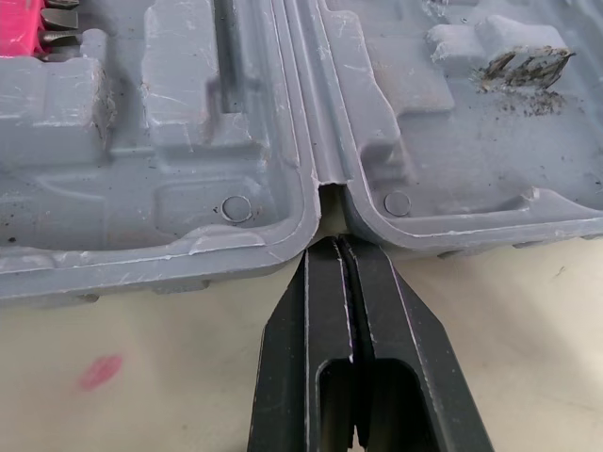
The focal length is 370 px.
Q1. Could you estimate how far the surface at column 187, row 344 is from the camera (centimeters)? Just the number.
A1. 9.0

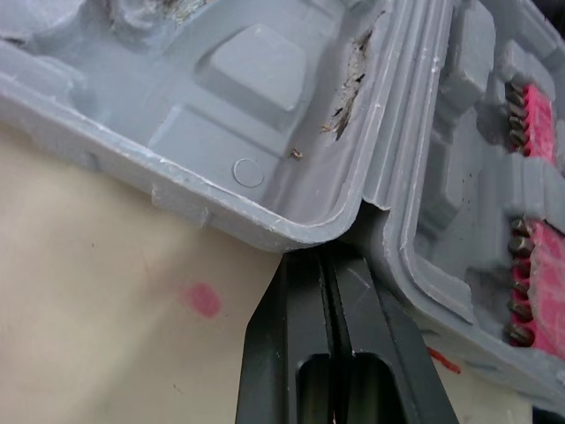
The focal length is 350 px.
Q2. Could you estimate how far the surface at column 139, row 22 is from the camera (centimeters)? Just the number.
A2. 8.6

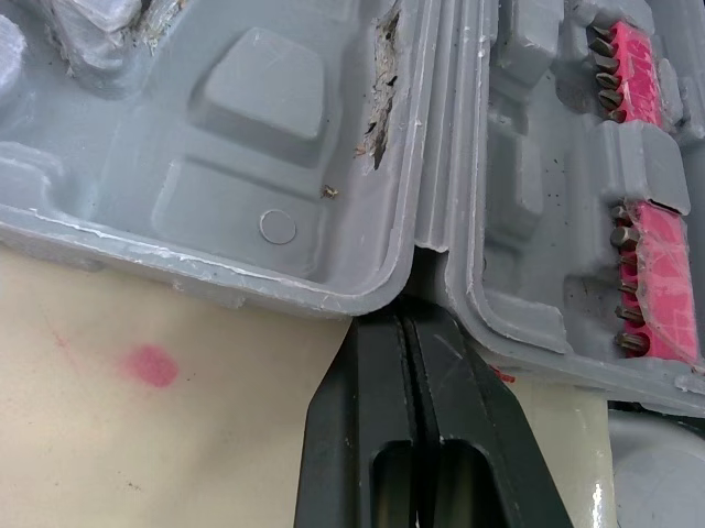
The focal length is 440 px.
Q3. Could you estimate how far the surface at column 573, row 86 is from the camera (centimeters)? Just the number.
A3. 13.6

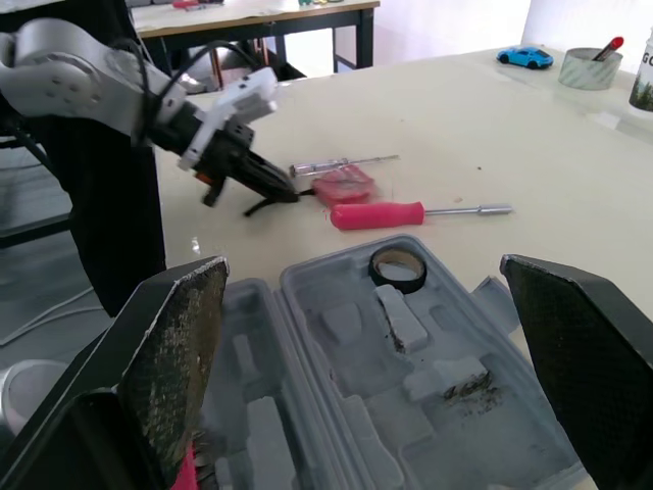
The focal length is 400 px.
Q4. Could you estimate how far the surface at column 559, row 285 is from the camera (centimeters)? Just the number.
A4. 7.7

